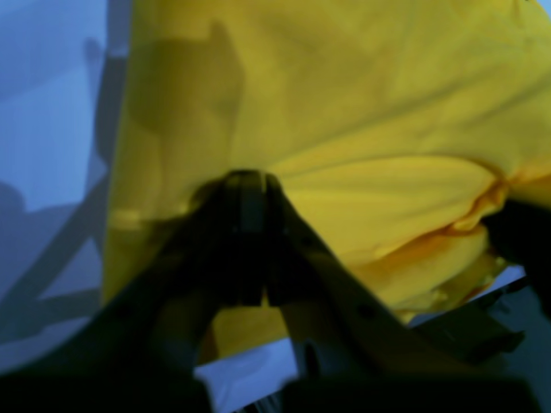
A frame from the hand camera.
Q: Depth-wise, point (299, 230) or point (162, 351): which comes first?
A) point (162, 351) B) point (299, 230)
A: A
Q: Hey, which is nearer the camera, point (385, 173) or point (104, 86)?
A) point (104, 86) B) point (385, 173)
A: A
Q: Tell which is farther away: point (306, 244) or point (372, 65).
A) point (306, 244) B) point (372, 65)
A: B
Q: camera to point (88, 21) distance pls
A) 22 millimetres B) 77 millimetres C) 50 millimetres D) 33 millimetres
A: B
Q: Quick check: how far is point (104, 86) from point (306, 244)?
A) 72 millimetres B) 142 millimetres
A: A
